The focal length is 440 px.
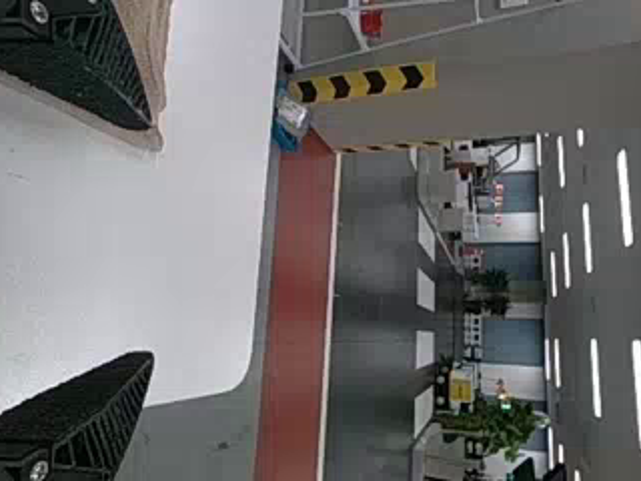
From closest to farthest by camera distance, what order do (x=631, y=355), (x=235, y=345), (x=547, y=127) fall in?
(x=235, y=345), (x=547, y=127), (x=631, y=355)

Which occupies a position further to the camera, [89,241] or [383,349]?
[383,349]

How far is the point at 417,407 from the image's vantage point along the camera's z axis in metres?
6.462

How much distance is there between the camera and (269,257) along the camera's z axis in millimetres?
2196

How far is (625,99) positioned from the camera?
2.164 m

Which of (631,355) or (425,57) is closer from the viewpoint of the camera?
(425,57)

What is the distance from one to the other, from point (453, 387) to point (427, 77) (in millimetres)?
6997

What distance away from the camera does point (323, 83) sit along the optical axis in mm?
2317

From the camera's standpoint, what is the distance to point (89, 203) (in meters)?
0.279

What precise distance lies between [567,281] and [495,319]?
4665 millimetres

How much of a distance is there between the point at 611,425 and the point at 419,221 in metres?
4.034

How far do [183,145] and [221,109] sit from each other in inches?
2.87

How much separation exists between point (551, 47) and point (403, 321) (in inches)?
159.40

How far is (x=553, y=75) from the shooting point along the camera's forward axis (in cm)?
202.6

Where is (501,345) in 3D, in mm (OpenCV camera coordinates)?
(5773, 3352, 13754)

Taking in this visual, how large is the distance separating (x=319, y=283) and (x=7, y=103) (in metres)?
2.627

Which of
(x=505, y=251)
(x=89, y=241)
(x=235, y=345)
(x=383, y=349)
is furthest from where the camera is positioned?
(x=505, y=251)

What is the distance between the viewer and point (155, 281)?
332mm

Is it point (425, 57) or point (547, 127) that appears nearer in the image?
point (425, 57)

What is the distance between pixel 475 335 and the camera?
1400.2 cm

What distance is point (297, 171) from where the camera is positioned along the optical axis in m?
2.528

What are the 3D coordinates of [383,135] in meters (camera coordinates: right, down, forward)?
(0.401, -0.668, 2.755)

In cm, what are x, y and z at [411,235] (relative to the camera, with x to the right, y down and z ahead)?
(127.9, -7.0, 609.9)
